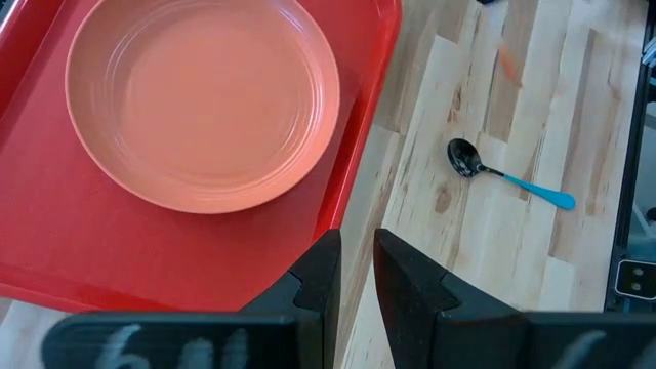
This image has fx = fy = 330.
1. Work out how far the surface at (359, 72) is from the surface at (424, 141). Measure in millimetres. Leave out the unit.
114
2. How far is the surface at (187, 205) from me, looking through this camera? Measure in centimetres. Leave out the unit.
30.1
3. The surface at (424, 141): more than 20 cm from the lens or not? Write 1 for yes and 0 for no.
1
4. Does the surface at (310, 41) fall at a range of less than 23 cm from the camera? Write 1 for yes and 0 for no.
0
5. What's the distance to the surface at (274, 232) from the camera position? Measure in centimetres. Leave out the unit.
34.7
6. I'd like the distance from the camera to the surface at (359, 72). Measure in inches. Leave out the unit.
15.4
